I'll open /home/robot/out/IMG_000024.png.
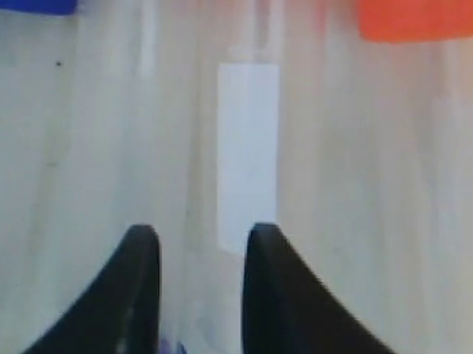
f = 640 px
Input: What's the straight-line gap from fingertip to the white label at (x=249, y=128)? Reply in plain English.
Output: I'd put it at 5.4 centimetres.
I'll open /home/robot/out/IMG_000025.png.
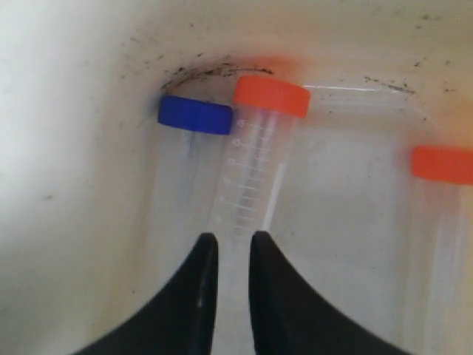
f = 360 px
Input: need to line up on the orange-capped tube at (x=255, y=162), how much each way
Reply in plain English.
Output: Slide 1.1 centimetres to the right and 0.9 centimetres up.
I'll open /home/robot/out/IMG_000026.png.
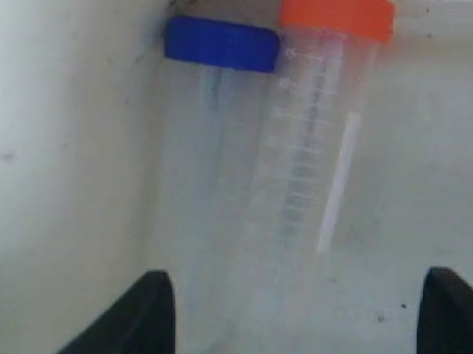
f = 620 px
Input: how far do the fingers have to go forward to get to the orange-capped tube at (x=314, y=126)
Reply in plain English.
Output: It's 9.2 centimetres.
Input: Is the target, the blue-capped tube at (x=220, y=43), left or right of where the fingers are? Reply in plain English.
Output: I'm going with left.
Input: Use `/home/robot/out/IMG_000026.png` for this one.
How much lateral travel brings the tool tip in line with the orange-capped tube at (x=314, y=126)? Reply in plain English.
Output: My estimate is 0.7 centimetres to the right.
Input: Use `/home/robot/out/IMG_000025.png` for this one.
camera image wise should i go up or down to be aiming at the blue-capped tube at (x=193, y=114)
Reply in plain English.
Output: Needs to go up.
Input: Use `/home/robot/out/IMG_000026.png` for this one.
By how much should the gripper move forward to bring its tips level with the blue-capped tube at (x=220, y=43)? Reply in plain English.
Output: The blue-capped tube at (x=220, y=43) is 8.1 centimetres ahead.
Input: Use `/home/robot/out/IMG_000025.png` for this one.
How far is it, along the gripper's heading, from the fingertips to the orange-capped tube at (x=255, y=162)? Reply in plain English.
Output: About 6.6 centimetres, forward only.
